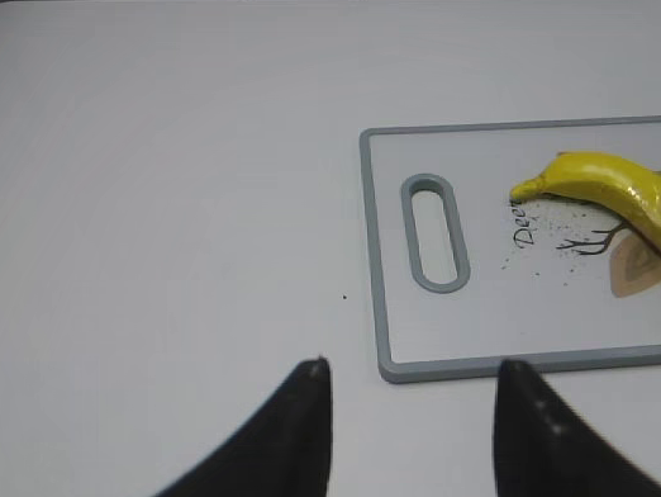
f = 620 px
Input: distance from camera to the cutting board at (412,367), in centimetres? Round it. Format: JSON
Output: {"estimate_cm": 38}
